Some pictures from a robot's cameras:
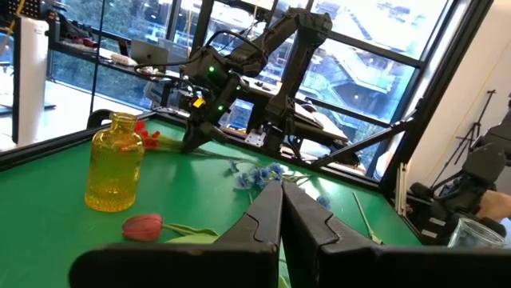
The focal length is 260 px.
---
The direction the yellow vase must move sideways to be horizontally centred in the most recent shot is right.
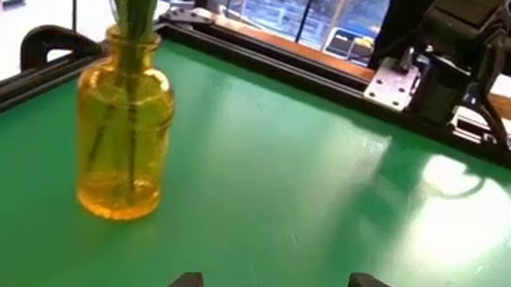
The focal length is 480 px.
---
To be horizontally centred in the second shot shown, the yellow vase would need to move right.
